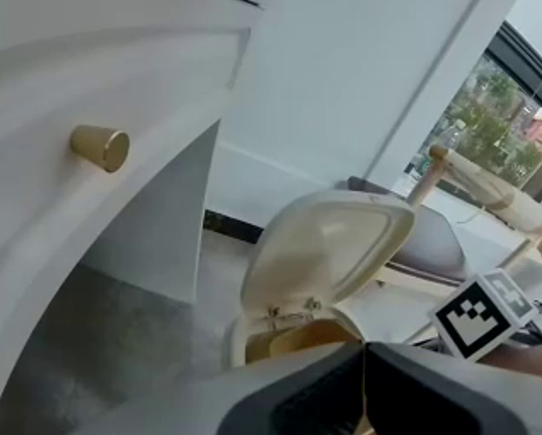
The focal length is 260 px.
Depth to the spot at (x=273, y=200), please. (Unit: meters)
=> About 0.889 m from the camera.
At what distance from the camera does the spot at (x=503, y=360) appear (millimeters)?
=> I'd say 139 mm.
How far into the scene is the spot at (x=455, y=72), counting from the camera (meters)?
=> It's 0.516 m away.
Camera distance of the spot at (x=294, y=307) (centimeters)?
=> I'd estimate 38.0 cm.
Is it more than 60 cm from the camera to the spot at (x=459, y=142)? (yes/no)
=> yes
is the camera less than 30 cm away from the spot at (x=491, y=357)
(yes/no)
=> yes
